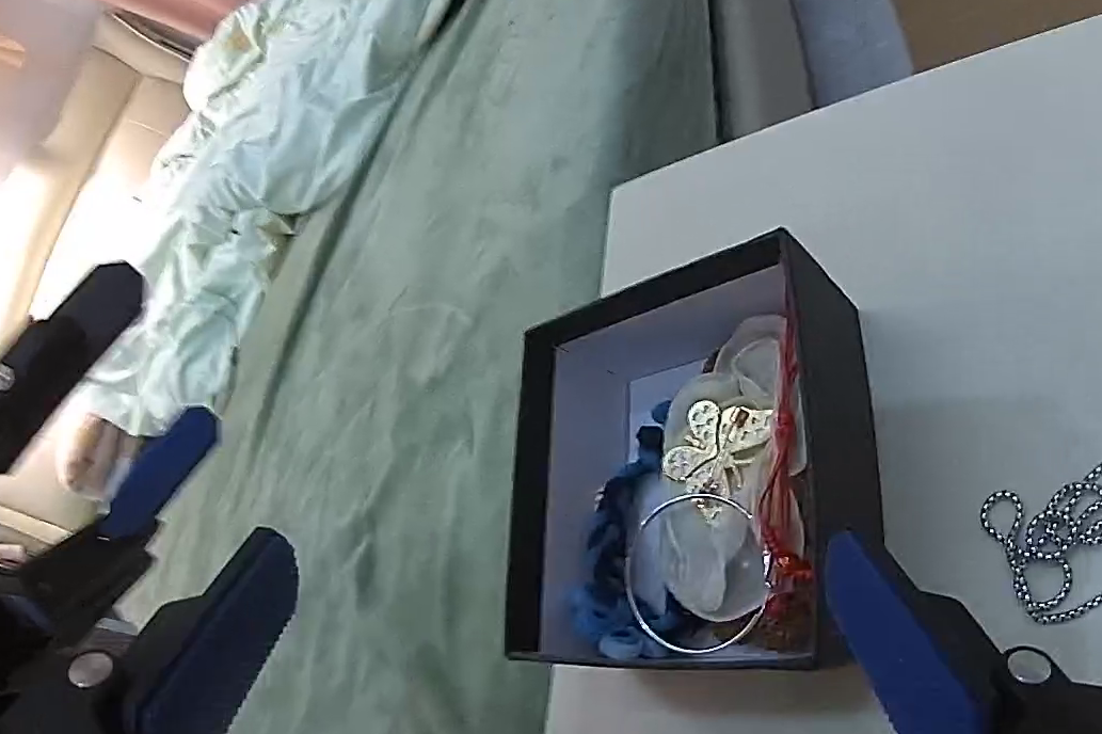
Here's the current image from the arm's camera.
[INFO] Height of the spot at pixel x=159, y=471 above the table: 161 mm
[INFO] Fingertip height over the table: 108 mm
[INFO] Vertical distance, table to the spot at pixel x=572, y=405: 37 mm
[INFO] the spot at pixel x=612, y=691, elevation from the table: 0 mm
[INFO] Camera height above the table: 203 mm
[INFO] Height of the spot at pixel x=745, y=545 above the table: 25 mm
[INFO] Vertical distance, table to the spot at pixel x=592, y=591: 32 mm
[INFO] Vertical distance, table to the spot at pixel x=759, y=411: 23 mm
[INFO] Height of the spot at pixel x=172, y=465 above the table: 157 mm
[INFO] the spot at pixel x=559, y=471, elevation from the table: 43 mm
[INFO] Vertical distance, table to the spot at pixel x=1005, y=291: 0 mm
